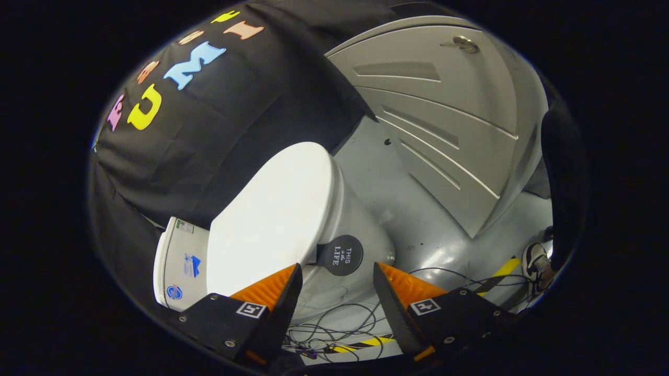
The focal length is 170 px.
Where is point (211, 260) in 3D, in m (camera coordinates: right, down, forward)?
(-0.313, 0.186, 0.303)

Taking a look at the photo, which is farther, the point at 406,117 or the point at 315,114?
the point at 315,114

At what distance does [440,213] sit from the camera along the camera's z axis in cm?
43.8

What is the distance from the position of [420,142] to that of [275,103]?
850mm

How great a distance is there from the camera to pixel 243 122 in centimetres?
74.8

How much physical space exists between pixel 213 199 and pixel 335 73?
3.835 feet

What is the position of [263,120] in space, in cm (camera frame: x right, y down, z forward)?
(-41.9, -47.0, 79.3)

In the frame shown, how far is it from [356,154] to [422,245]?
0.552 m

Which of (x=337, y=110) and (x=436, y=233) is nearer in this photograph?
(x=436, y=233)

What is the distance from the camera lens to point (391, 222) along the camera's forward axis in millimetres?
527

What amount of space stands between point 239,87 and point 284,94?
0.886ft

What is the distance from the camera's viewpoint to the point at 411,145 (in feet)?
1.062

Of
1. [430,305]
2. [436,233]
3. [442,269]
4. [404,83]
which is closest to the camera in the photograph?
[430,305]

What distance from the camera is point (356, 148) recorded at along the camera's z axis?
0.809 meters

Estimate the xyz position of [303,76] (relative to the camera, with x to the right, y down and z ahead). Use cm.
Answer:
(-20.3, -77.8, 73.8)

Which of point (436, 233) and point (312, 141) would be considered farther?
point (312, 141)

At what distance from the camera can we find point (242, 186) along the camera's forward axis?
37.46 inches

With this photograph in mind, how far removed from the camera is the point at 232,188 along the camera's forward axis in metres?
0.927

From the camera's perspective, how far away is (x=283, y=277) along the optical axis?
11.2 centimetres

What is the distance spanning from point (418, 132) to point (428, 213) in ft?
1.034

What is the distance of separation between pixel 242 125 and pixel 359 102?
77.1 cm

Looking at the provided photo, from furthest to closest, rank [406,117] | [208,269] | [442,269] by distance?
[442,269] > [208,269] > [406,117]

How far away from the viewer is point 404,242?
468 millimetres
